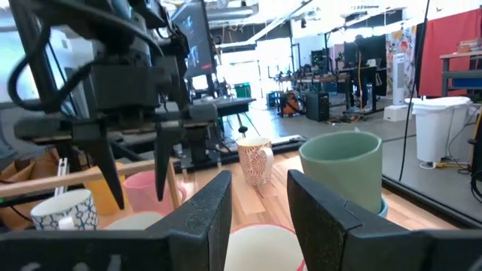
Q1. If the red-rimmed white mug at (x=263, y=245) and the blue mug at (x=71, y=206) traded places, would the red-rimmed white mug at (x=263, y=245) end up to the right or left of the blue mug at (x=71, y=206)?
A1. Left

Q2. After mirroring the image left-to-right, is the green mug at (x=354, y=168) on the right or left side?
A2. Left

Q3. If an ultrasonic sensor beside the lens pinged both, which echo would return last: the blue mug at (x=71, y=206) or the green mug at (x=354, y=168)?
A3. The blue mug

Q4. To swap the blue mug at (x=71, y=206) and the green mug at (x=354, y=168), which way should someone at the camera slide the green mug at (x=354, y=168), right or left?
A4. Left

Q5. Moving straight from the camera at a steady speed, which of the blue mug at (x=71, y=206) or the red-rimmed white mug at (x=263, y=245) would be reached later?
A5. The blue mug

